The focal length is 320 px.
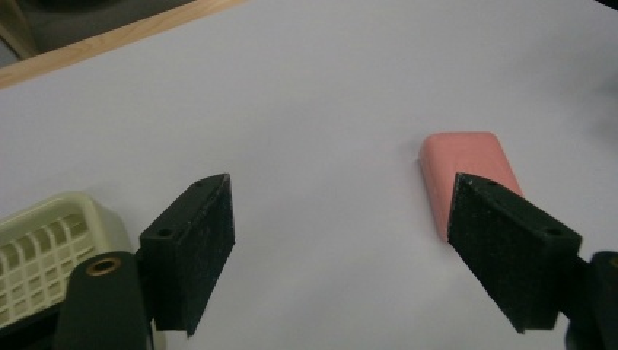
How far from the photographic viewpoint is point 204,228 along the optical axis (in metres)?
0.079

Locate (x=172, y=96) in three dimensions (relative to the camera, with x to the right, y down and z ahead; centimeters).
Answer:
(-12.4, -7.1, 28.6)

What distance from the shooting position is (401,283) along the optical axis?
0.643ft

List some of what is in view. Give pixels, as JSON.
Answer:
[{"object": "soap", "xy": [468, 166]}]

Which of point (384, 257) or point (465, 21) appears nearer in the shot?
point (384, 257)

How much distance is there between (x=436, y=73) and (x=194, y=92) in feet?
0.747

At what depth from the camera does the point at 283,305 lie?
19.0 cm

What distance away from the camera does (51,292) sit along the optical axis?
180mm

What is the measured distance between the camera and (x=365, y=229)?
0.216m

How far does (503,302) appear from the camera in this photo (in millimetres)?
77

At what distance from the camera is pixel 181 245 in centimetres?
6.7

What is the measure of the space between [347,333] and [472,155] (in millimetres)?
142

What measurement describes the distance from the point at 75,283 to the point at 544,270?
9.4 cm

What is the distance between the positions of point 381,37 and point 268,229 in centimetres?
23.9

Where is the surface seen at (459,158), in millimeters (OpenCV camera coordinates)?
(102, -12, 214)

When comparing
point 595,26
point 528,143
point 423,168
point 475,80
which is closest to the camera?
point 423,168

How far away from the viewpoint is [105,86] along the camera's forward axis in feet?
0.965

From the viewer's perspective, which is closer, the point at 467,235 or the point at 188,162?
the point at 467,235
